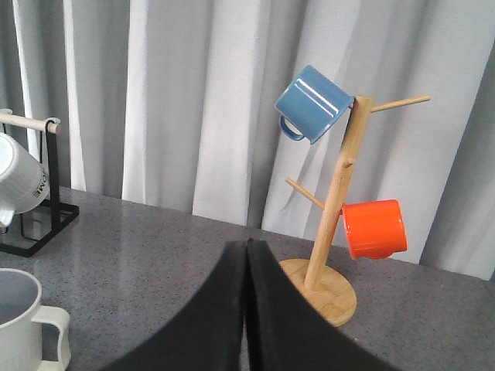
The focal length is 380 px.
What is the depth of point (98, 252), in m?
0.570
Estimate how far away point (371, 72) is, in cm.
57.1
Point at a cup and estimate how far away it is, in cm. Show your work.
Position in the image: (313, 102)
Edge pixels: (286, 89), (331, 125)
Size in the image = √((331 − 286)² + (125 − 89)²) = 58 px
Actual size ≈ 6.5 cm
Depth = focal length × actual size / size in the image = 380 × 6.5 / 58 = 42.6 cm
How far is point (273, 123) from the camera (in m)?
0.648
